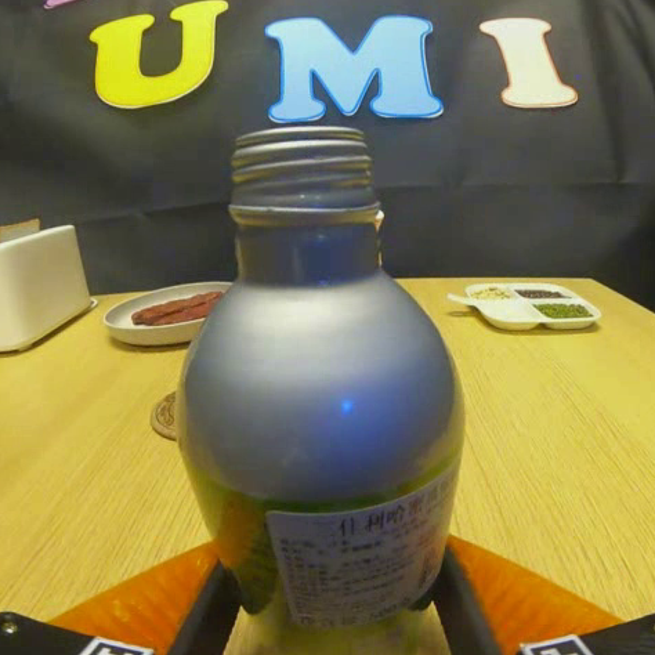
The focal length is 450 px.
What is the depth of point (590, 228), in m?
0.679
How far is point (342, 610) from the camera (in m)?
0.094
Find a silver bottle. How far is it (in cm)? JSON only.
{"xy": [321, 408], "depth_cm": 7.6}
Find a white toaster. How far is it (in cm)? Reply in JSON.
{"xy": [20, 277], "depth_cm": 50.5}
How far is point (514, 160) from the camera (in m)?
0.673
